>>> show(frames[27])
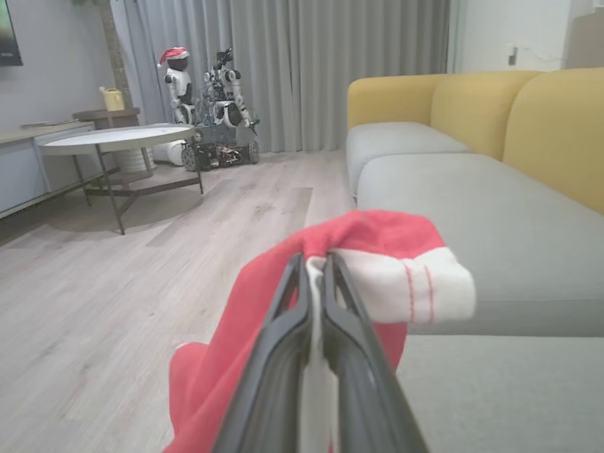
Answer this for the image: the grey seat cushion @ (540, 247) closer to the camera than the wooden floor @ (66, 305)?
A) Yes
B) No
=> A
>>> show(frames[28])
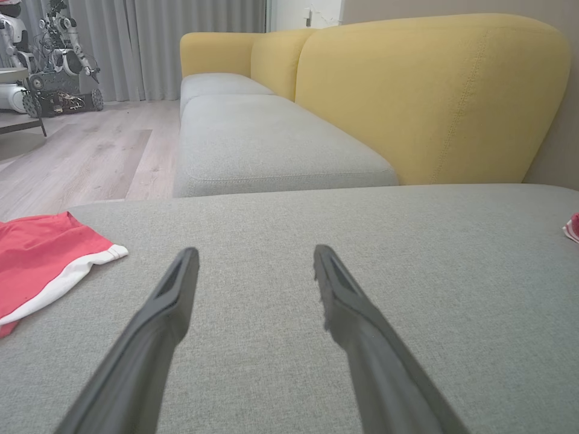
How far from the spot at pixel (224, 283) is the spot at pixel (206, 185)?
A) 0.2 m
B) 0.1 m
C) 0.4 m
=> C
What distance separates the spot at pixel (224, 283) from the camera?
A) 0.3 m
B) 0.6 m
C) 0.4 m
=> A
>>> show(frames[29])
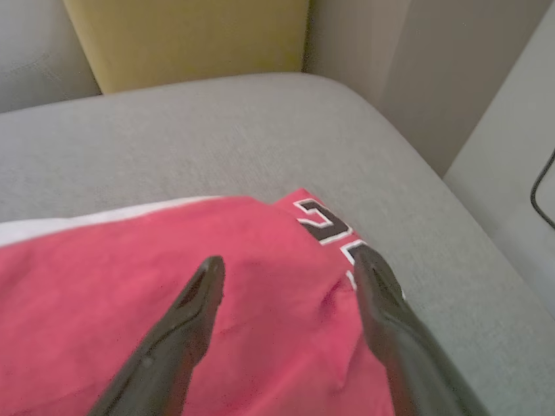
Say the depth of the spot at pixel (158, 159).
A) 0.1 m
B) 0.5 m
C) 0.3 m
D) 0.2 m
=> C
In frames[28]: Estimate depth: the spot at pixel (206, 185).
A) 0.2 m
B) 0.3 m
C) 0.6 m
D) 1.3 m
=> C
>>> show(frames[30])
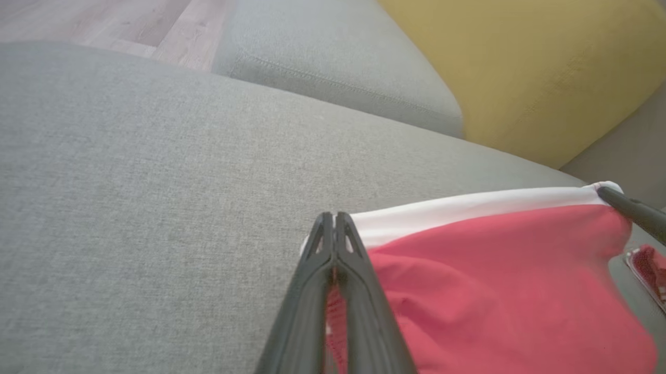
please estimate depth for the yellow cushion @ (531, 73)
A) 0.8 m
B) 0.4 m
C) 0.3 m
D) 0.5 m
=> D
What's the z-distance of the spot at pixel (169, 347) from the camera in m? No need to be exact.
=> 0.1 m
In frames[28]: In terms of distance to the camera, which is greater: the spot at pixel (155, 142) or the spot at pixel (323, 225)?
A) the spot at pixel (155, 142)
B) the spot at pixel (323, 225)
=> A
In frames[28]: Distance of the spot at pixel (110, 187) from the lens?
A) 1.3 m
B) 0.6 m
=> A
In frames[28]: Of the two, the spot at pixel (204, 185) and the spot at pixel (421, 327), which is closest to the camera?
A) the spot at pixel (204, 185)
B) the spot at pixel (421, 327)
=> B
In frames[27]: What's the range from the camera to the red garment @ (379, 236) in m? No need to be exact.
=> 0.1 m
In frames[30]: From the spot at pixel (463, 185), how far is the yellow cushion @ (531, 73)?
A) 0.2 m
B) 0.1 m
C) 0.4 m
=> C
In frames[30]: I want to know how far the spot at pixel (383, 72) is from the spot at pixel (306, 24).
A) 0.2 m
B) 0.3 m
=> A
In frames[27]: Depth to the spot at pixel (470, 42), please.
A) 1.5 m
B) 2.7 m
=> B
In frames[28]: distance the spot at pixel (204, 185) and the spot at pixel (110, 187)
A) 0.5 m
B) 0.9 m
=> B
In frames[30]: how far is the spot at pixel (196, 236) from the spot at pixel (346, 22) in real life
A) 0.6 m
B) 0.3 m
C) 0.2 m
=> A
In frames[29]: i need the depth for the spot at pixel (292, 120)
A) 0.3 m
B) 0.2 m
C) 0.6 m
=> A
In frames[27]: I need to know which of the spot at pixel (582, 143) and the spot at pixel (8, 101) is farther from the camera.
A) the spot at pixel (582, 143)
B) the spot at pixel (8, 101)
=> B
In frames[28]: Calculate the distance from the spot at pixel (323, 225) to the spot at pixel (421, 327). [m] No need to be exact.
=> 0.2 m
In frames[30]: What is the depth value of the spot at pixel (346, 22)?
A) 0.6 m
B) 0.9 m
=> A
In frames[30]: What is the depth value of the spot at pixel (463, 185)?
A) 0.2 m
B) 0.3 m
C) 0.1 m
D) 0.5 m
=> B
